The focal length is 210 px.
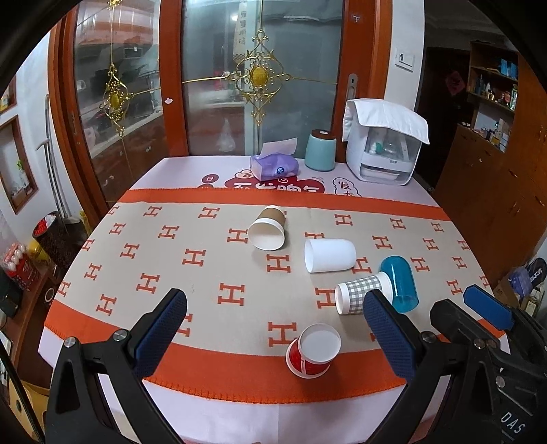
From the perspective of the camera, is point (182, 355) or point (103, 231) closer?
point (182, 355)

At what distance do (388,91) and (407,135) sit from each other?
220 mm

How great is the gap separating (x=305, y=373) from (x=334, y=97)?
0.86 m

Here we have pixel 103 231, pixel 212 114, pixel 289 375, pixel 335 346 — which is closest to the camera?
pixel 335 346

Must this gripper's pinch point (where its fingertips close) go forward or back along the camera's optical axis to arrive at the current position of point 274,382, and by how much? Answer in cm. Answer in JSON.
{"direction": "forward", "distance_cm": 11.8}

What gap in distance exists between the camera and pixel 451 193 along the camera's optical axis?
156.5 cm

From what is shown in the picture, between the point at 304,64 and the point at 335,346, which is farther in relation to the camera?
the point at 304,64

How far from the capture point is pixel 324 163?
0.71 metres

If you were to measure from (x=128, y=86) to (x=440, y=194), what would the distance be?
9.059 feet

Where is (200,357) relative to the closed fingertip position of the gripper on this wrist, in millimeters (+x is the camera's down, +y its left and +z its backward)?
(158, 109, -137)

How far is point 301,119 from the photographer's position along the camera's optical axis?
2.457ft

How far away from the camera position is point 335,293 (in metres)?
0.35

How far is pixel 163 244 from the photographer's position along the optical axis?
436mm

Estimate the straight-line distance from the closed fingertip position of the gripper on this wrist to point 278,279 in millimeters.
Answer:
264

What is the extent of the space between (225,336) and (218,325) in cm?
2.3

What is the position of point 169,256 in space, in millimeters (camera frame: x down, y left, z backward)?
(53, 221, -411)

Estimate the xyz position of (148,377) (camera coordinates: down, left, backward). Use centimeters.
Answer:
(22.6, 19.1, -22.5)

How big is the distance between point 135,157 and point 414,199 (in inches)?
51.96

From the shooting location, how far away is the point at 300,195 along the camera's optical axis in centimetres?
60.1

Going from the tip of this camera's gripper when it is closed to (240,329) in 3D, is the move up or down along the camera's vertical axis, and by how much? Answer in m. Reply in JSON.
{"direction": "down", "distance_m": 0.122}

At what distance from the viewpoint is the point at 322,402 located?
22.2 cm

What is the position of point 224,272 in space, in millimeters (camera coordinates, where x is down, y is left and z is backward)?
(79, 92, -394)

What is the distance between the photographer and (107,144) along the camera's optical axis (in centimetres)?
82.9

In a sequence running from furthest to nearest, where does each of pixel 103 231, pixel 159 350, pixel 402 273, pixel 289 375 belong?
pixel 103 231 → pixel 402 273 → pixel 289 375 → pixel 159 350

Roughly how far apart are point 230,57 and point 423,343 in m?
0.88

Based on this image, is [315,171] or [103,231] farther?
[315,171]

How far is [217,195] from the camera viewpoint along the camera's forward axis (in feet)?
1.92
